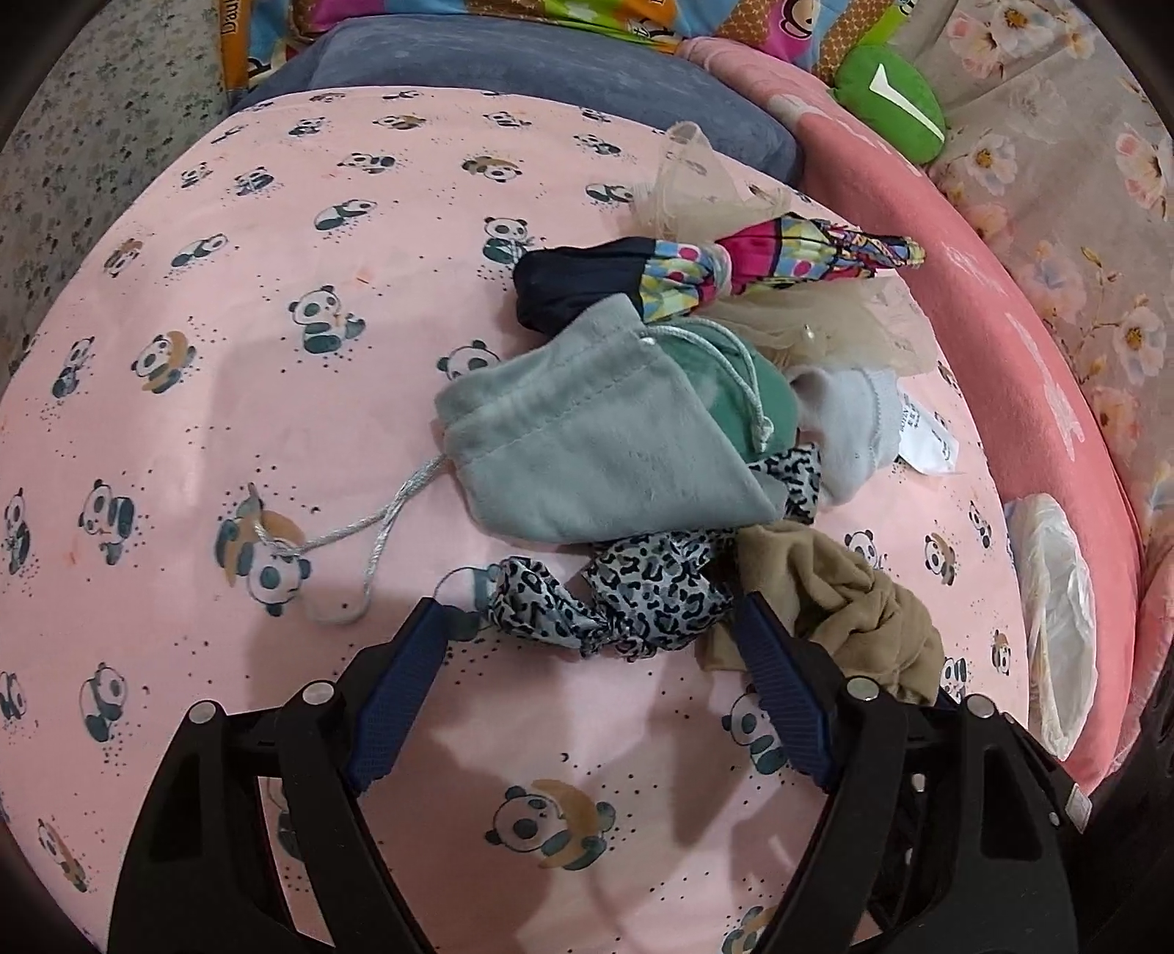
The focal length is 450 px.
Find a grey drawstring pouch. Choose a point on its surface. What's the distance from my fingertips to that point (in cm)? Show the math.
Where the fingertips would meet: at (588, 594), depth: about 13.1 cm
Grey drawstring pouch: at (588, 439), depth: about 12.4 cm
Forward = object depth - fingertip depth = 12.4 - 13.1 = -0.7 cm
Right of the fingertips: about 0.0 cm
Down from the fingertips: about -4.5 cm
Total distance = sqrt(forward^2 + right^2 + down^2) = sqrt((-0.7)^2 + 0.0^2 + (-4.5)^2) = 4.6 cm
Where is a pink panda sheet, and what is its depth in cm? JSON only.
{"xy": [263, 332], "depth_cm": 13.4}
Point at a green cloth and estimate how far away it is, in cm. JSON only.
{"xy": [719, 392], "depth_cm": 12.8}
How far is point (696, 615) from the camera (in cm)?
12.1
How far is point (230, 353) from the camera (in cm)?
12.7
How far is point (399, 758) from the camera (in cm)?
9.8
